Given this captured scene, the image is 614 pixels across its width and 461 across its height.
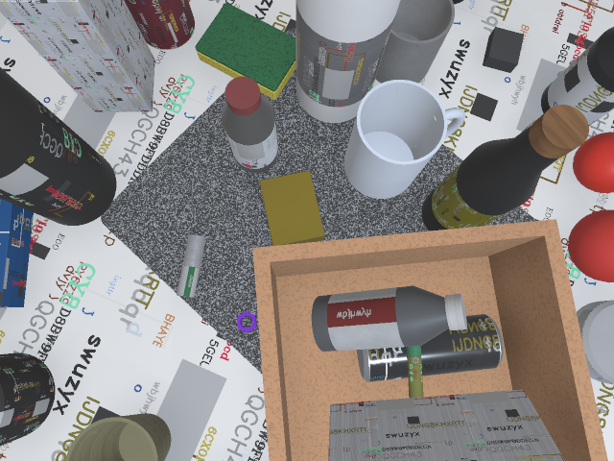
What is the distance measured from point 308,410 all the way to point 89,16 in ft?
1.339

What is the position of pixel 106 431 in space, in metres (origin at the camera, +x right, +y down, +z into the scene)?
(-0.185, 0.185, 0.426)

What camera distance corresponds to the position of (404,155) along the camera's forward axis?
527 mm

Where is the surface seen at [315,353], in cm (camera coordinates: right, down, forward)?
(0.9, 12.8, 48.1)

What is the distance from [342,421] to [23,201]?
13.31 inches

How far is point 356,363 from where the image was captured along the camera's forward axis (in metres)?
0.480

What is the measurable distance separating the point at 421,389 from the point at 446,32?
347mm

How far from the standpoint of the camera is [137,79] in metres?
0.485

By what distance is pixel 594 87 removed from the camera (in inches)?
18.26

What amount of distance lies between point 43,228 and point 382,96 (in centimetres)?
38.7

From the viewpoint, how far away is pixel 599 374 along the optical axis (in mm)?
457

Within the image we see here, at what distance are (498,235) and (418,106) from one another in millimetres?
150

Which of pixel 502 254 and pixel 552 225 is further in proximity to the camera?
pixel 502 254

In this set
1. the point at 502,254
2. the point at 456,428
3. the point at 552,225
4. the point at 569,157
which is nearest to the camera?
the point at 456,428

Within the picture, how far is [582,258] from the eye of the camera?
0.469 meters

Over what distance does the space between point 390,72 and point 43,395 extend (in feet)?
1.604

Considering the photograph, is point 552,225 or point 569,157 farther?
point 569,157

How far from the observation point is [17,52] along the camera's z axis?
21.52 inches

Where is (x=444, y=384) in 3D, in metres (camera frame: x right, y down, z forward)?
(0.142, 0.159, 0.478)

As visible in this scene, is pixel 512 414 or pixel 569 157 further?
pixel 569 157

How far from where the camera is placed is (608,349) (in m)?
0.458

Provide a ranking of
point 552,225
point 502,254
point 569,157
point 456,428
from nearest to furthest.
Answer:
point 456,428
point 552,225
point 502,254
point 569,157

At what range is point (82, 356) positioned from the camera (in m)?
0.478
